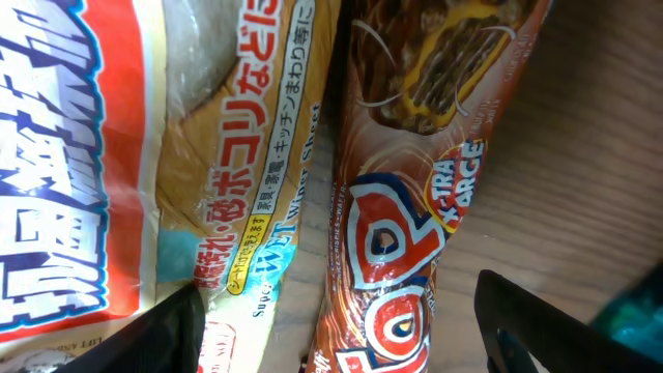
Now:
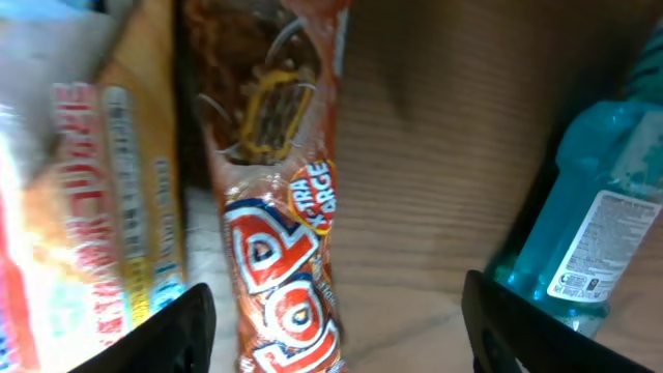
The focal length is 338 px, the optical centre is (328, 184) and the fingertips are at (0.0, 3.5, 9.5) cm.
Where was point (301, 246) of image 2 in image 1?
[427, 244]
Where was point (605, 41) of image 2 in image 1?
out of view
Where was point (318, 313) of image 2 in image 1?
[420, 325]
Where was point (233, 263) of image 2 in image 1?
[341, 248]
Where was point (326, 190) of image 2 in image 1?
[469, 178]
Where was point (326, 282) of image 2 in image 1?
[431, 287]
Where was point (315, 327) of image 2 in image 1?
[414, 342]
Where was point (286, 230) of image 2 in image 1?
[415, 221]
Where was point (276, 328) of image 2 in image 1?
[371, 335]
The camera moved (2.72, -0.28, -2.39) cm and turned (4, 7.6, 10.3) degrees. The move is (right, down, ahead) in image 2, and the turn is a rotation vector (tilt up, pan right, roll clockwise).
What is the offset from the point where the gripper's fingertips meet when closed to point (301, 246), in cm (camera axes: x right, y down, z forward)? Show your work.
Match in image 1: (427, 244)
Lens distortion: small
With the camera's turn undone = (427, 244) rotated by (-4, -7.6, -10.3) degrees = (392, 252)
Parallax in x = 392 - 301 = 91 px
Pixels from centre = 392 - 328 = 64 px
Depth = (focal length * move right - pixels from centre * move ahead) / parallax = (338 * 2.72 - 64 * (-2.39)) / 91 = (919.36 - (-152.96)) / 91 = 1072.32 / 91 = 11.8 cm
Right of the camera = (x - centre x) * depth / focal length = (301 - 328) * 11.8 / 338 = -0.9 cm
Down from the camera = (y - centre y) * depth / focal length = (246 - 184) * 11.8 / 338 = 2.2 cm
From the fingertips = (right, down, depth) - fingertips = (-0.9, 2.2, 11.8) - (0.0, 3.5, 9.5) = (-0.9, -1.3, 2.3) cm
Between the fingers? no
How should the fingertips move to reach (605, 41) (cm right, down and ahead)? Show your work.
Match in image 1: out of view, so can't triangulate
Estimated depth ~ 15.9 cm
Right of the camera ~ 13.2 cm
Down from the camera ~ -6.8 cm
From the fingertips = (right, down, depth) - fingertips = (13.2, -6.8, 15.9) - (0.0, 3.5, 9.5) = (13.2, -10.3, 6.4) cm
Between the fingers? no
